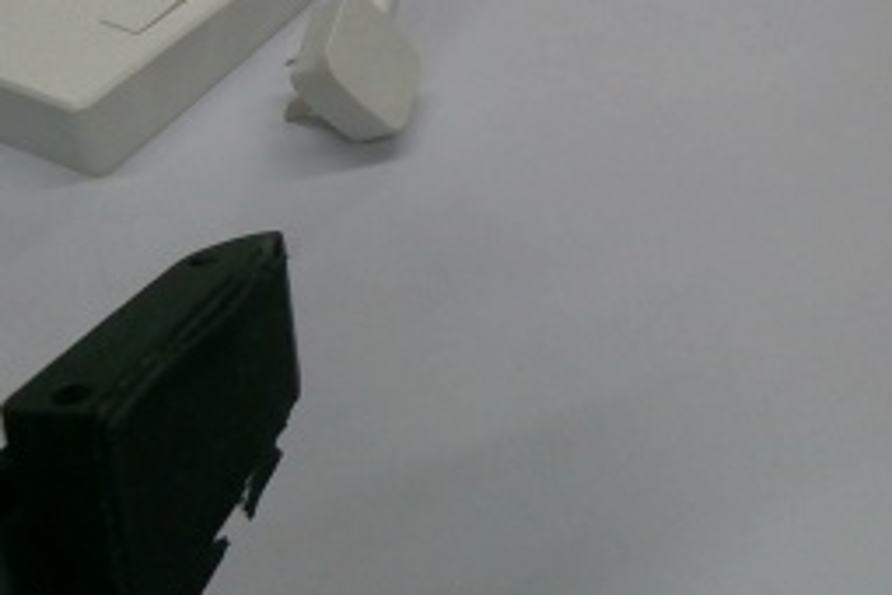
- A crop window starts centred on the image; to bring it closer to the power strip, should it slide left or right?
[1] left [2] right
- 1
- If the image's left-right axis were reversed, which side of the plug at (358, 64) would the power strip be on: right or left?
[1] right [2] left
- 1
